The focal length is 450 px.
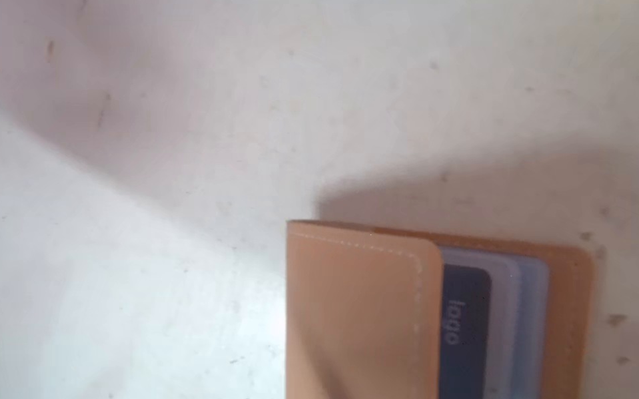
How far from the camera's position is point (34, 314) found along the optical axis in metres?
0.250

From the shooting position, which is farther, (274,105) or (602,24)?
(274,105)

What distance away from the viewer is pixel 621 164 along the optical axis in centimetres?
11.6

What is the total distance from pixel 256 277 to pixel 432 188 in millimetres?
73

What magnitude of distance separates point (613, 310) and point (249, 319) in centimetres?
11.6

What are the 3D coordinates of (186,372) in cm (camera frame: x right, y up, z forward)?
(-6.0, -7.2, 18.9)

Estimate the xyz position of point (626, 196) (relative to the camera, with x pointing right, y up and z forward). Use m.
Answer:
(0.073, 0.000, 0.116)

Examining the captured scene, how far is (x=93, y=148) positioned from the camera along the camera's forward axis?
215 millimetres

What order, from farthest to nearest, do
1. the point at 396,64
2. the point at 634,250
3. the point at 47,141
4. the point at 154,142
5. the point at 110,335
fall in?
1. the point at 47,141
2. the point at 110,335
3. the point at 154,142
4. the point at 396,64
5. the point at 634,250

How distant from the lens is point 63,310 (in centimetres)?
23.5

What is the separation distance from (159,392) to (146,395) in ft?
0.034

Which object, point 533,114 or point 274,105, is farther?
point 274,105

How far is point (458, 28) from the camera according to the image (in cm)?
13.2

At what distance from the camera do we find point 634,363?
0.378 feet

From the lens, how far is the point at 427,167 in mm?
136

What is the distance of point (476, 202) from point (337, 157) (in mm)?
45

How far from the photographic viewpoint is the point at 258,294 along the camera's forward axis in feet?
0.552
